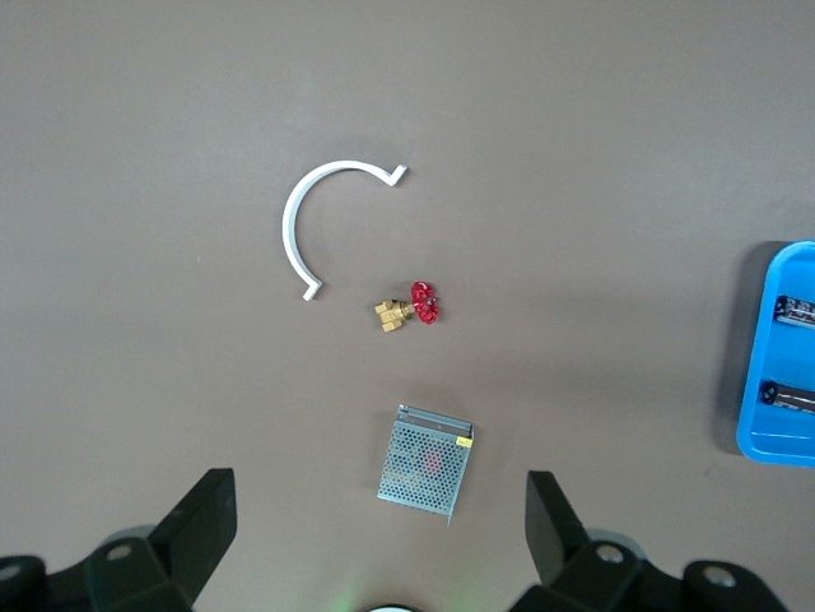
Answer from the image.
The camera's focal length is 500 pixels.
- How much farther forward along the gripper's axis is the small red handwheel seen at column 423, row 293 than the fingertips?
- 16.5 inches.
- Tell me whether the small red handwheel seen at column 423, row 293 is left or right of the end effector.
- Right.
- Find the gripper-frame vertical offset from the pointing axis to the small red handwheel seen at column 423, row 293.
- Up by 1.8 inches.
